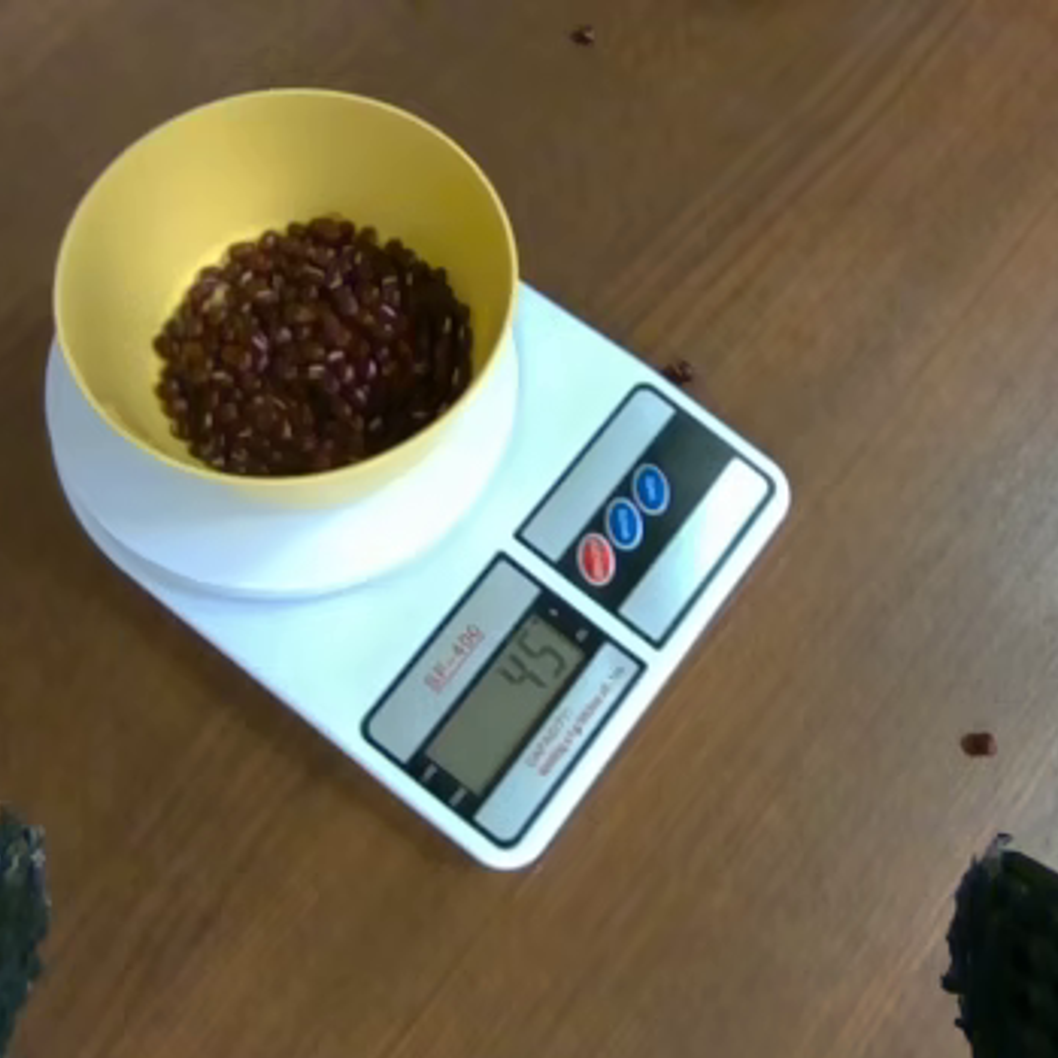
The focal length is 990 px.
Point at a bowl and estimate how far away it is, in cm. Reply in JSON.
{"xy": [274, 156], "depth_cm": 28.8}
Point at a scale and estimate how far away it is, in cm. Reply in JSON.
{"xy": [468, 616], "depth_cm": 29.1}
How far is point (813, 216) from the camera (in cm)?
36.5
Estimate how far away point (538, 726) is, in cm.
28.5
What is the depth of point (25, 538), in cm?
32.0
